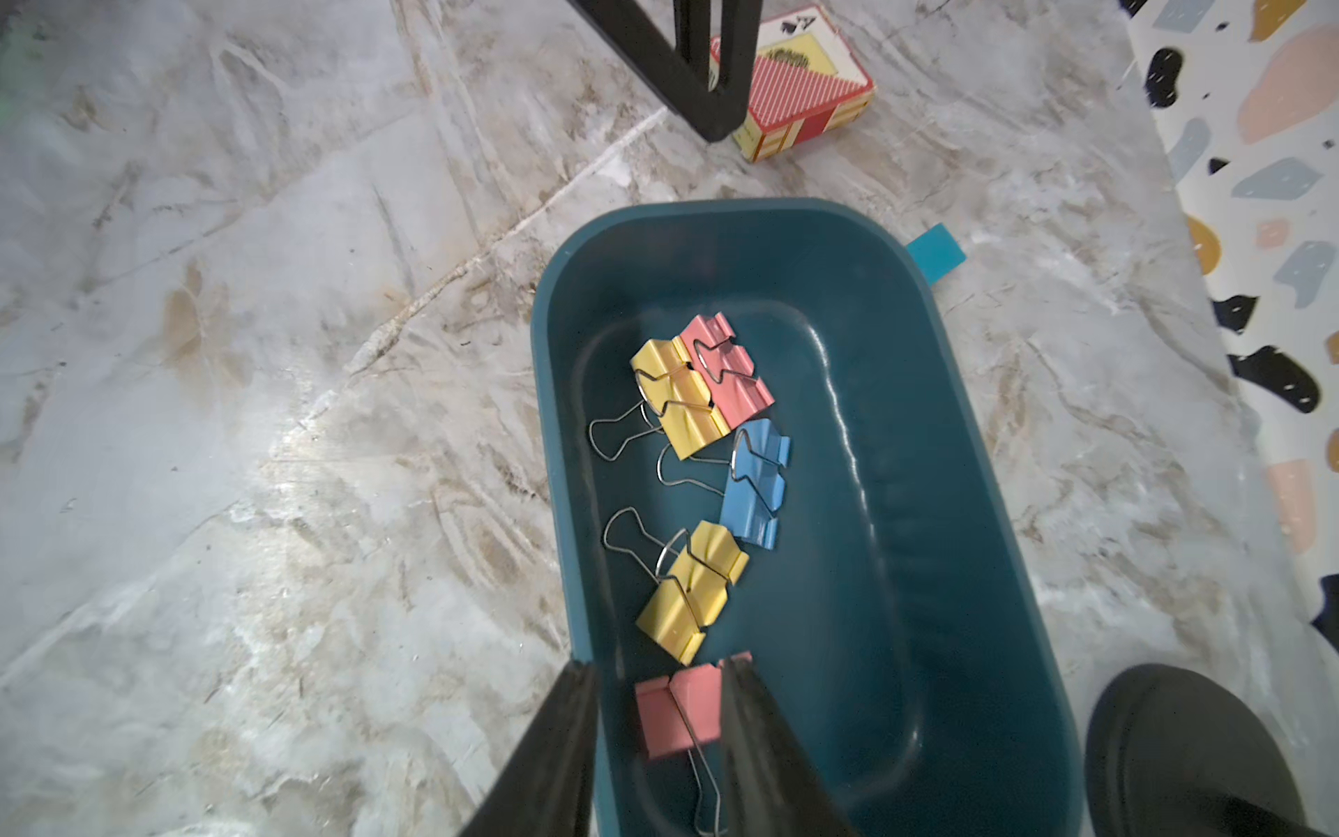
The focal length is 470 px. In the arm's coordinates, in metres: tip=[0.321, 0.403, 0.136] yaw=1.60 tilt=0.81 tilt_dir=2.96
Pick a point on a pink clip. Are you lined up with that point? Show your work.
Pink clip: pixel (678, 714)
Spot straight below the gripper: (607, 633)
Error right in the image ≈ 0.028 m
Error up in the image ≈ -0.027 m
Image right, in the arm's axes = (cos(yaw), sin(yaw)) = (cos(1.60), sin(1.60)) = (-0.029, 1.000)
Image up, in the arm's axes = (-sin(yaw), cos(yaw)) = (-1.000, -0.029)
Move = error right * image right + error up * image up = 0.028 * (-0.029, 1.000) + (-0.027) * (-1.000, -0.029) = (0.026, 0.029) m
Target = tip + move = (0.321, 0.403) + (0.026, 0.029) = (0.347, 0.432) m
Length of the move = sqrt(0.026^2 + 0.029^2) = 0.039 m
Lined up (within 0.02 m)? 0.039 >= 0.02, so no
